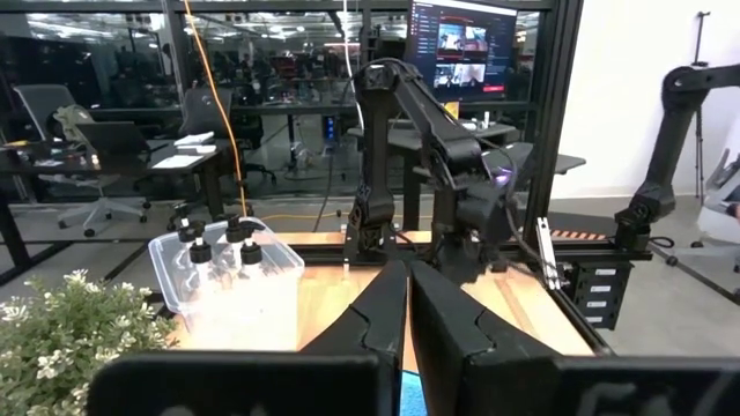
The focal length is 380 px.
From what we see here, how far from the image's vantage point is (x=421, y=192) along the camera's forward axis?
1340 mm

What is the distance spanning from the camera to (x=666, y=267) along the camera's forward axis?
255.8 cm

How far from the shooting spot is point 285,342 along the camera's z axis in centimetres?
61.5

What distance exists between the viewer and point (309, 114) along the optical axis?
3663mm

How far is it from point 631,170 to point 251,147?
3.648m

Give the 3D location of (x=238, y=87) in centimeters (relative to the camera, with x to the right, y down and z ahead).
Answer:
(-130.2, -121.0, 360.5)

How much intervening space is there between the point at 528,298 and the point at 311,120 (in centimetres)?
327.5

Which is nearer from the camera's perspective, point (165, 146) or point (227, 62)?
point (165, 146)

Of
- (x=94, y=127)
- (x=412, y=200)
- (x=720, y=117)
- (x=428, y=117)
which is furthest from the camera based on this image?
(x=720, y=117)

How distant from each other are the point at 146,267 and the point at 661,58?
4.412 metres

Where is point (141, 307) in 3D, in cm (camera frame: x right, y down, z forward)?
(-25.5, 10.5, 40.8)

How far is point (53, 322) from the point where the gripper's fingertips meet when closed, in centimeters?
41.5

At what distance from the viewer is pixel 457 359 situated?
0.063m

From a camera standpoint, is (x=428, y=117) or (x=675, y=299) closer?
(x=428, y=117)

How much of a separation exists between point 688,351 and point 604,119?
2.232 m

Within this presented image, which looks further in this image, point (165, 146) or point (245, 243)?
point (165, 146)

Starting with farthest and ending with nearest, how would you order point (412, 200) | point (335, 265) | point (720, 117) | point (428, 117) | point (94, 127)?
point (720, 117) > point (94, 127) > point (412, 200) > point (335, 265) > point (428, 117)

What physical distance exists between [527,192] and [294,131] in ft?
10.521

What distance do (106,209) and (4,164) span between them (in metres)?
1.337

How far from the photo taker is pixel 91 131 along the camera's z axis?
83.76 inches

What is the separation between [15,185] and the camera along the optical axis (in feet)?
11.487

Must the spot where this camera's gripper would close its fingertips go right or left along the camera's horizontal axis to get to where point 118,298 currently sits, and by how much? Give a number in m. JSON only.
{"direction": "left", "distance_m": 0.290}

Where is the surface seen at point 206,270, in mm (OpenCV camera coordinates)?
(-249, 87, 556)

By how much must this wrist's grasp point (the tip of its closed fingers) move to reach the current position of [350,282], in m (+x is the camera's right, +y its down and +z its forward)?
(-0.057, 0.128, 0.678)

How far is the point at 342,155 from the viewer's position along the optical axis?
12.500ft

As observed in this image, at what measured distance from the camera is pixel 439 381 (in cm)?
7.3

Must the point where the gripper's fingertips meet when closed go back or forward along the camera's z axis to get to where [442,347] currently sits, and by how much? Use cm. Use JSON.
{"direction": "back", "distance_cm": 3.9}
